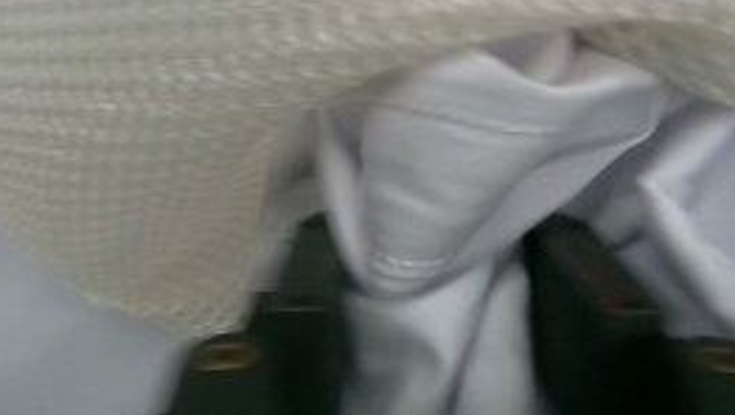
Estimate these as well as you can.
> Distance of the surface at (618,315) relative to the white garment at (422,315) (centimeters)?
roughly 2.6 cm
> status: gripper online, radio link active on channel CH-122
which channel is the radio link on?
the radio link is on channel CH-122.
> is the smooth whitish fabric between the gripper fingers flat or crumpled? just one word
crumpled
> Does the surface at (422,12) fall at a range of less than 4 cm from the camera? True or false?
false
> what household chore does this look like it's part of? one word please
laundry
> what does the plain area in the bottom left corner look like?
it's a smooth, pale blue-grey surface.
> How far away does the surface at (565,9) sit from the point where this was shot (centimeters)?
roughly 7.0 cm
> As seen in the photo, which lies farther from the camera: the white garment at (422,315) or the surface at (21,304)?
the surface at (21,304)
